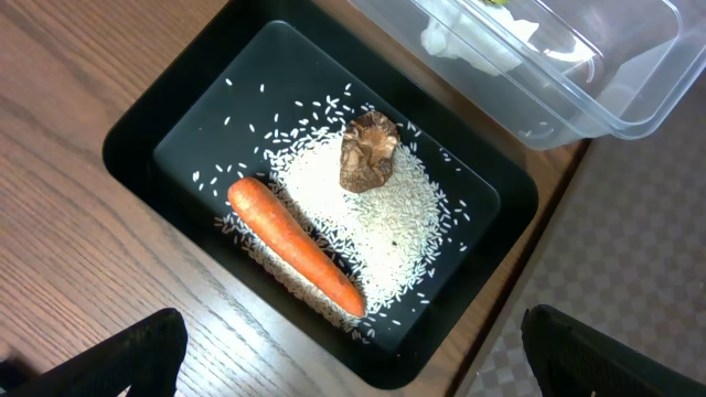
Could you tell me how long the carrot is in the real world?
Answer: approx. 13 cm
how far is it the black tray located at (170,139) to the carrot located at (258,207)
Answer: approx. 10 cm
Does the carrot measure wider than 6 cm across? True or false?
Answer: false
